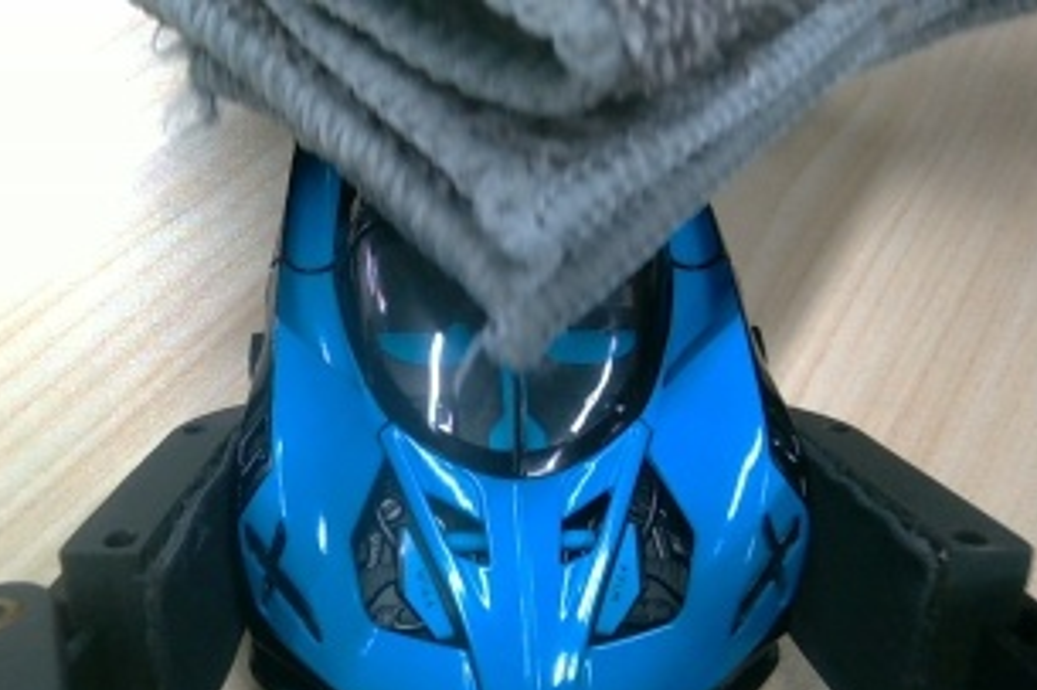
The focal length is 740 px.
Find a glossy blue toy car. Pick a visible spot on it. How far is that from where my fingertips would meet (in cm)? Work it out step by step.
Where the fingertips would meet: pixel (498, 457), depth ≈ 11.4 cm
Glossy blue toy car: pixel (521, 535), depth ≈ 7.5 cm
Ahead = object depth - fingertip depth = 7.5 - 11.4 = -3.9 cm
Right of the fingertips ≈ -0.1 cm
Down from the fingertips ≈ 0.5 cm
Straight-line distance = sqrt(ahead^2 + right^2 + down^2) = sqrt((-3.9)^2 + (-0.1)^2 + 0.5^2) = 3.9 cm
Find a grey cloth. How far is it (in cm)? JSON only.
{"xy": [538, 127], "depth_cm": 6.4}
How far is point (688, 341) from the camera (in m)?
0.085
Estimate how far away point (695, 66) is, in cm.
6.7
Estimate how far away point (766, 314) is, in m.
0.128
